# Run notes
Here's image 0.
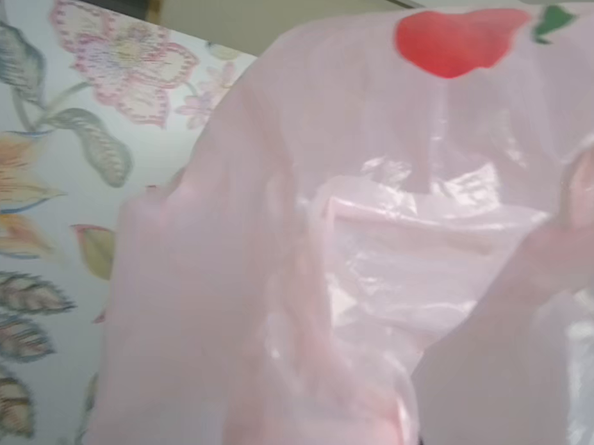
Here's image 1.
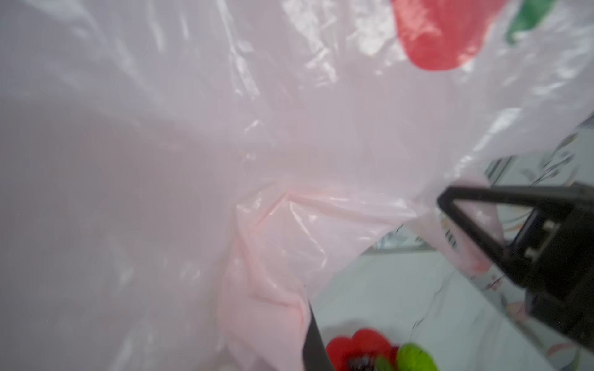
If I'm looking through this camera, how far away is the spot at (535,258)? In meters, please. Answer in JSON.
{"estimate_m": 0.141}
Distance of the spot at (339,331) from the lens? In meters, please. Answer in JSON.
{"estimate_m": 0.494}
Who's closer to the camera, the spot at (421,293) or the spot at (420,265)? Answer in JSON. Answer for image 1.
{"estimate": "spot at (421,293)"}
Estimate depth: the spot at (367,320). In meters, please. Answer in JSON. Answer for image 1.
{"estimate_m": 0.528}
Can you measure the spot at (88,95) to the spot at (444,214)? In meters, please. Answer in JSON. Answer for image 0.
{"estimate_m": 0.534}
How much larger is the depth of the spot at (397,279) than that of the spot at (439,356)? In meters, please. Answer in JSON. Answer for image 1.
{"estimate_m": 0.169}
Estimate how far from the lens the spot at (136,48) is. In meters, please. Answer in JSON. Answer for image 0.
{"estimate_m": 0.531}
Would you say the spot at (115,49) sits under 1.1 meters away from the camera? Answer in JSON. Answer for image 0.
{"estimate": true}
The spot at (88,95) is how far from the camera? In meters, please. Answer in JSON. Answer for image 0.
{"estimate_m": 0.526}
